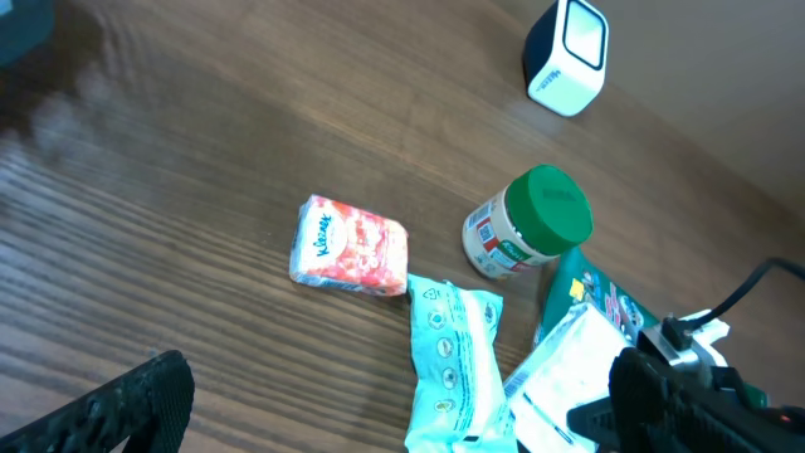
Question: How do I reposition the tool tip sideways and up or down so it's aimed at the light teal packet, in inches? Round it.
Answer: It needs 1 inch right and 5 inches down.

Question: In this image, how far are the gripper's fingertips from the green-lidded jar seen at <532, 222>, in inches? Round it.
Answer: 8 inches in a straight line.

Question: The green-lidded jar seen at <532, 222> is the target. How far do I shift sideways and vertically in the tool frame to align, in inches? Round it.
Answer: Move 4 inches right and 2 inches down.

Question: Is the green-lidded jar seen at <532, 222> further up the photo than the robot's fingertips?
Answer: Yes.

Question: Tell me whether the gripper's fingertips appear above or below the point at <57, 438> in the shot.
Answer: The gripper's fingertips appear above the point at <57, 438> in the shot.

